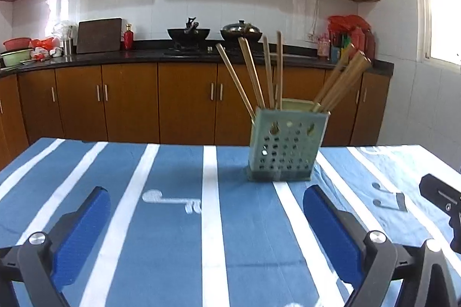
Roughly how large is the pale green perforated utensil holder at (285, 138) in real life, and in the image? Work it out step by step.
True size ≈ 15.5 cm
Edge pixels: (282, 181), (293, 100)
Size in pixels = √((293 - 282)² + (181 - 100)²) = 82 px
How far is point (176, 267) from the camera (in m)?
0.238
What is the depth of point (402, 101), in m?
1.438
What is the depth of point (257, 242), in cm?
28.0
